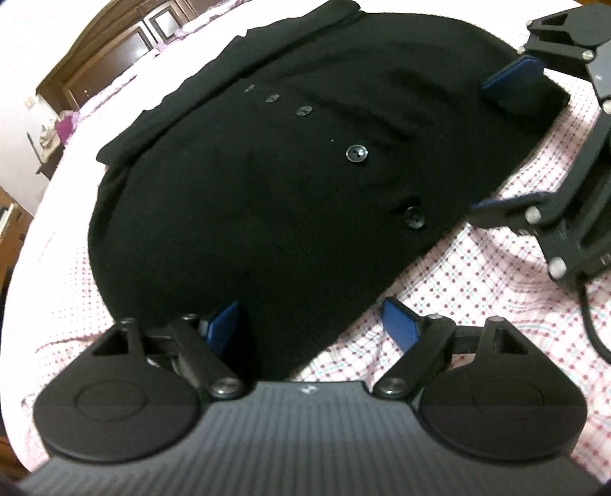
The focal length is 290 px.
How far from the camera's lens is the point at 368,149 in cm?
16.2

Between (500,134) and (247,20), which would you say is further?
(247,20)

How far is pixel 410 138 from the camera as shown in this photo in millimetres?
159

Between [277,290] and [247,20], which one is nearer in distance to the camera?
[277,290]

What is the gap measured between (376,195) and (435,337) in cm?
8.8

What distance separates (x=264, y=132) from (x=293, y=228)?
88 mm

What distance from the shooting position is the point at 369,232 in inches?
5.74

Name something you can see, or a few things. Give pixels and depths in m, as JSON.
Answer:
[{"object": "bed", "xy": [477, 290], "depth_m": 0.134}, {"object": "small buttoned cardigan", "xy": [267, 172], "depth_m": 0.173}]

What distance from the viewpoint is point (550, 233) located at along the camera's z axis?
0.314 feet

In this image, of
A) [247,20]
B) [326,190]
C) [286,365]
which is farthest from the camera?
[247,20]

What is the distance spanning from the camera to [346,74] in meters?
0.21

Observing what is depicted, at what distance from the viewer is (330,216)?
15.1 cm

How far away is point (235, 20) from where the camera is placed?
0.79m

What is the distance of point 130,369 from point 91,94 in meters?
2.29

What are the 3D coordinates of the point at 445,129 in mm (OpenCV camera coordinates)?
(86, -68, 157)

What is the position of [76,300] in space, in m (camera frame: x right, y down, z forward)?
(-0.183, 0.051, 0.162)

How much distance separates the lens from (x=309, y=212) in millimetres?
154

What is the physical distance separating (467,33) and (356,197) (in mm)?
240
